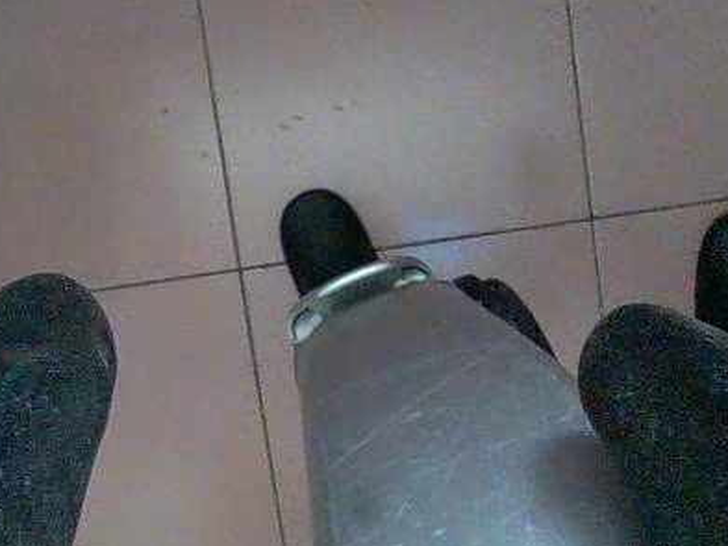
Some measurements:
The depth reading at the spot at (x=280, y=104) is 62.4 cm.
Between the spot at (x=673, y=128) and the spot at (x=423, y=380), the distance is 53.8 cm.
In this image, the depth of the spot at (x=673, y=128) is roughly 62.0 cm.
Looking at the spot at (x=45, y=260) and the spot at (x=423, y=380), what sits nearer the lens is the spot at (x=423, y=380).
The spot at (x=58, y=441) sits 7.4 cm from the camera.
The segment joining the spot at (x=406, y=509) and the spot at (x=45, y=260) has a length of 59.8 cm.
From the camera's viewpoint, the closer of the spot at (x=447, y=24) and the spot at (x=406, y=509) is the spot at (x=406, y=509).
